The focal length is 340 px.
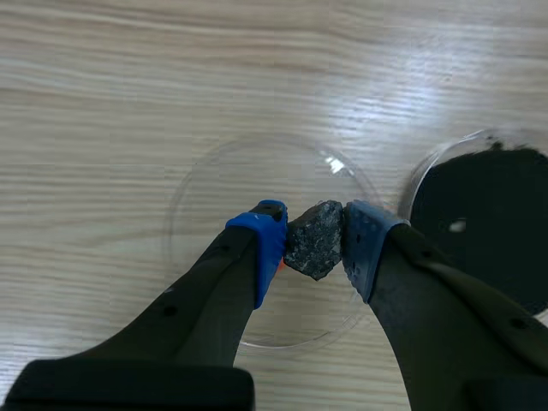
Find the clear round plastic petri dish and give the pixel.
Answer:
(206, 201)

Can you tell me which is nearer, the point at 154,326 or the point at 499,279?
the point at 154,326

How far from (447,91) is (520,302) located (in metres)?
0.107

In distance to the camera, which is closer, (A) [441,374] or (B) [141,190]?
(A) [441,374]

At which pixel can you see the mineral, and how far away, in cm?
(314,242), 13.9 cm

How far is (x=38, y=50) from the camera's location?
148 mm

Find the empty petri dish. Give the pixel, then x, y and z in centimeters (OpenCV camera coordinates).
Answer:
(206, 183), at (-3.2, -1.3, 15.2)

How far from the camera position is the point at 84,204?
14.8 cm

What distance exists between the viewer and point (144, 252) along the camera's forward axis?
0.490 feet

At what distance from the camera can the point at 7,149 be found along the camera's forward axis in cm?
14.6

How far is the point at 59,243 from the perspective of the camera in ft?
0.482

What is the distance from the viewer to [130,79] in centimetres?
15.0

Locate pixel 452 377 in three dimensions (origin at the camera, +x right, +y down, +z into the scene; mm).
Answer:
(41, 39, 78)

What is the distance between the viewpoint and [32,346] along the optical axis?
0.145 meters

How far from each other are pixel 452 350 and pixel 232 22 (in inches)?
6.08

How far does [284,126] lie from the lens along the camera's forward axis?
155 mm

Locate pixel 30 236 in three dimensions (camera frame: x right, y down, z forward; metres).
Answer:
(-0.108, 0.011, 0.146)

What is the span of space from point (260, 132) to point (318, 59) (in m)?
0.044

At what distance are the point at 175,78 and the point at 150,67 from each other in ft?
0.041

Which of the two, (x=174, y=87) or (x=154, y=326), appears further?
(x=174, y=87)
